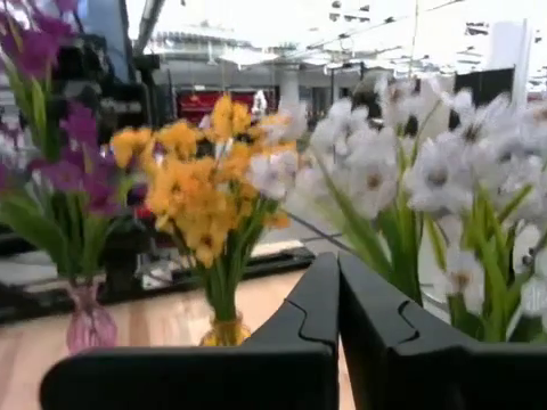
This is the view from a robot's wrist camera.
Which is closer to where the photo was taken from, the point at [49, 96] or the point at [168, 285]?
The point at [49, 96]
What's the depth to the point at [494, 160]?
17.2 centimeters
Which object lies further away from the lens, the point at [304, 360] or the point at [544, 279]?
The point at [544, 279]
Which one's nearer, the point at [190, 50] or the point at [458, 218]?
The point at [458, 218]
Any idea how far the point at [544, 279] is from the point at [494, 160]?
6.3 centimeters
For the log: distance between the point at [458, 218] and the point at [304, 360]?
18.1 centimeters
